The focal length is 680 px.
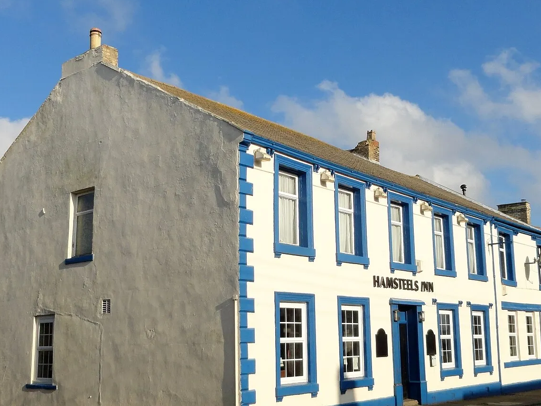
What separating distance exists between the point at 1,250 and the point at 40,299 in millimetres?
2807

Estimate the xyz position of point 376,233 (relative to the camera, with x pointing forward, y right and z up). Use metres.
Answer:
(19.24, 3.01, -0.87)

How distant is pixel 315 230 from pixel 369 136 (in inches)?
487

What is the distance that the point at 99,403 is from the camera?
1673 centimetres

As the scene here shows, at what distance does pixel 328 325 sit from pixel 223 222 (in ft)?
13.1

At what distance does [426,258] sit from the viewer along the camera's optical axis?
21.2 metres

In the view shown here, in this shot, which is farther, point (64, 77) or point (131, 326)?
point (64, 77)

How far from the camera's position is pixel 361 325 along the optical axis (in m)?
18.1

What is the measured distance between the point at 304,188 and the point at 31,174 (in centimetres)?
865

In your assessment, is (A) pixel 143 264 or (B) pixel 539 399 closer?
(A) pixel 143 264

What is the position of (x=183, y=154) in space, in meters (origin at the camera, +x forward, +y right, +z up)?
(16.39, -2.07, 1.15)

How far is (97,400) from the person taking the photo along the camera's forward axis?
1681 cm

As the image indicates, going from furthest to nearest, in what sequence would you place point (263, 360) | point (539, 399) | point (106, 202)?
point (539, 399) > point (106, 202) > point (263, 360)

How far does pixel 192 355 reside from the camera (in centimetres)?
1513

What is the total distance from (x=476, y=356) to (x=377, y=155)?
9476 millimetres

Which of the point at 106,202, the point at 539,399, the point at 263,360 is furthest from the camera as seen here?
the point at 539,399

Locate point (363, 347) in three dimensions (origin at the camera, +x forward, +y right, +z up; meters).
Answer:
(17.98, 2.48, -3.86)

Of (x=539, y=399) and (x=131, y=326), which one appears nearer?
(x=131, y=326)

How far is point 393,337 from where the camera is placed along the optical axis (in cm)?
1915

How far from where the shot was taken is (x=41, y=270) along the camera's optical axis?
19.3 m

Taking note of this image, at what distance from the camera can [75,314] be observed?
17.9 meters

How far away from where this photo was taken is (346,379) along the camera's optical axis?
17.2m

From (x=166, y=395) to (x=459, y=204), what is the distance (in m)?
13.1
